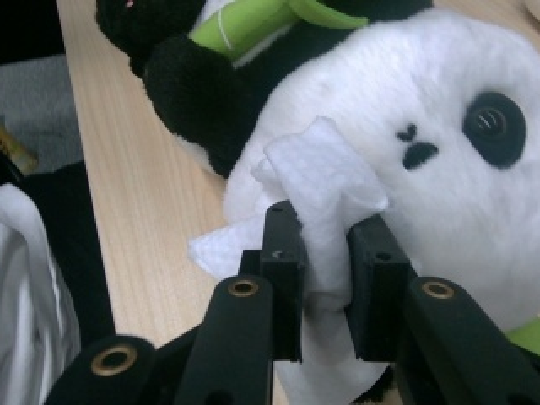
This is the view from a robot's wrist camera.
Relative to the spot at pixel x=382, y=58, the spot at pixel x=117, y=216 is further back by 96 mm.
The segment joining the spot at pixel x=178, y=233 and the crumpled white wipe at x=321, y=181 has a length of 137 mm.
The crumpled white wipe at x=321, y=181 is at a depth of 91 mm.
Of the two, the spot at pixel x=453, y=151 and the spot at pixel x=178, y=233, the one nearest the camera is the spot at pixel x=453, y=151.
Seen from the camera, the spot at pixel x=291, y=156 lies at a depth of 100 mm.
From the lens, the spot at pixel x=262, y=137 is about 127 mm away.
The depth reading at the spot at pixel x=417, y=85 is 119 mm.
